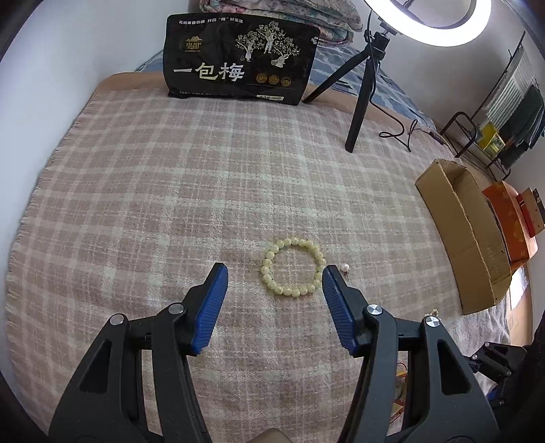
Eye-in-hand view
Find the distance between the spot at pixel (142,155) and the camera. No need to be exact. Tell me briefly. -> The depth is 21 cm.
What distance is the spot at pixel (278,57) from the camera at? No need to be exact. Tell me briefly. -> About 26 cm from the camera.
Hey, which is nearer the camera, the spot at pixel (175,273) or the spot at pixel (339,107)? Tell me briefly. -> The spot at pixel (175,273).
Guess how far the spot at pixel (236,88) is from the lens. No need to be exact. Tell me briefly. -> Close to 29 cm.
